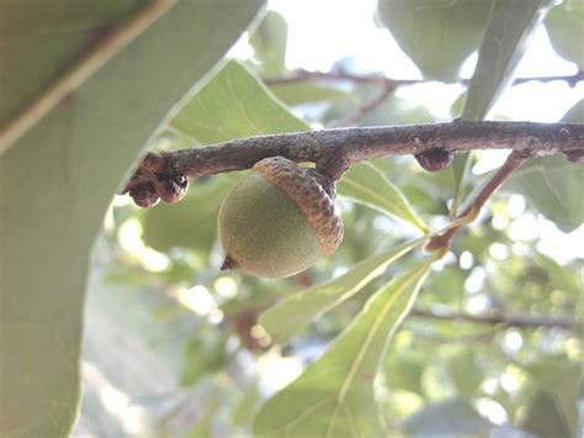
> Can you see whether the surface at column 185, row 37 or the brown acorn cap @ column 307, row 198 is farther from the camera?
The brown acorn cap @ column 307, row 198.
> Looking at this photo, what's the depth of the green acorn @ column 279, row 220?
0.111 m.
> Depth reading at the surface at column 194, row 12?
0.088 m.
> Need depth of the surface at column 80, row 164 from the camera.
0.086 m.
